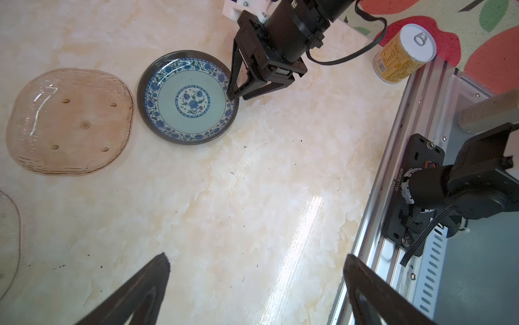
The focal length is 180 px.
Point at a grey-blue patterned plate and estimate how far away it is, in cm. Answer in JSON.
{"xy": [188, 111], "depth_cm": 29.2}
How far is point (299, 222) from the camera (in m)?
0.284
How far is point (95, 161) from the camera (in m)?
0.256
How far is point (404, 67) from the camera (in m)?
0.335
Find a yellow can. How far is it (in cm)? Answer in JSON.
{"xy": [409, 50], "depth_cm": 31.7}
